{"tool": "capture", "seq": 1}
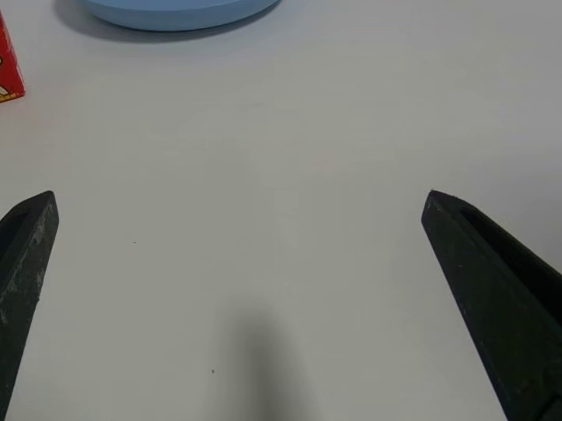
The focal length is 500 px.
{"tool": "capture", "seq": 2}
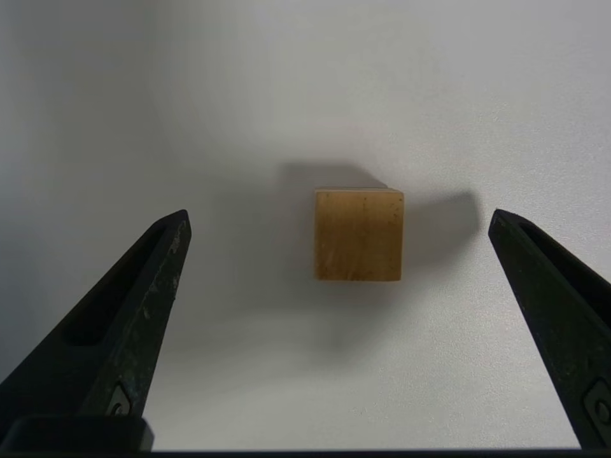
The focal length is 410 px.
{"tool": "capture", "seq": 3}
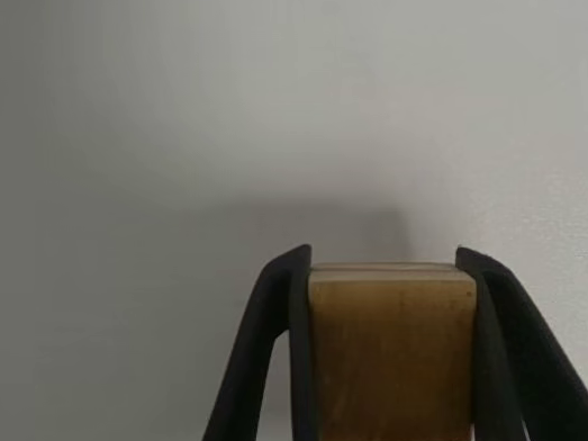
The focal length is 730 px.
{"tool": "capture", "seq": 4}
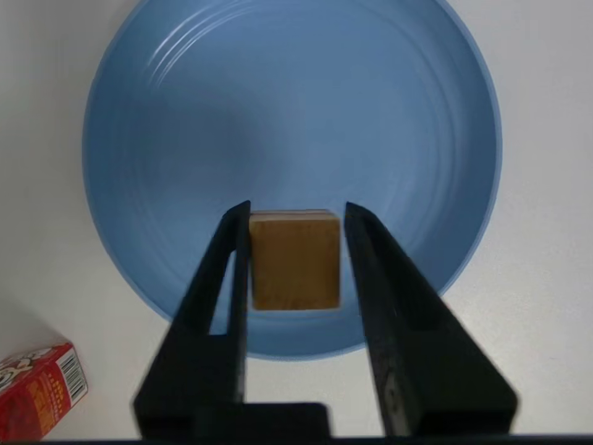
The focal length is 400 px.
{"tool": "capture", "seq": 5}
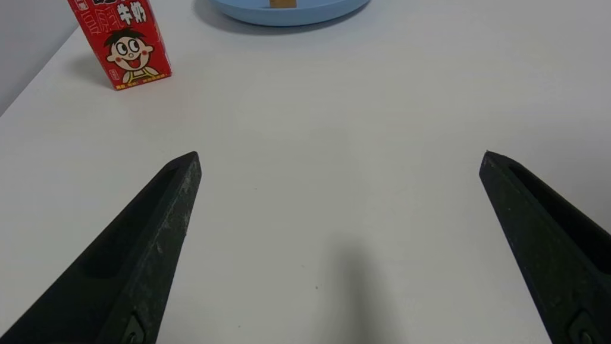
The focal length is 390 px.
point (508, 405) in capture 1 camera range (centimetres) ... 10
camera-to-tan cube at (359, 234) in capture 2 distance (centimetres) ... 12
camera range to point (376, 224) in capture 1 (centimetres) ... 24
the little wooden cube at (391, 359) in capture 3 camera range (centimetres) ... 11
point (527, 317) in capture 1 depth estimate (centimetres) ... 9
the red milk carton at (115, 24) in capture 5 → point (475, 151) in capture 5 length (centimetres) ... 27
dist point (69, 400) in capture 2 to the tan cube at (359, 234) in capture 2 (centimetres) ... 8
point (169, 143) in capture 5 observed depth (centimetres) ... 27
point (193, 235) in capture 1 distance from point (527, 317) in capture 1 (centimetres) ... 16
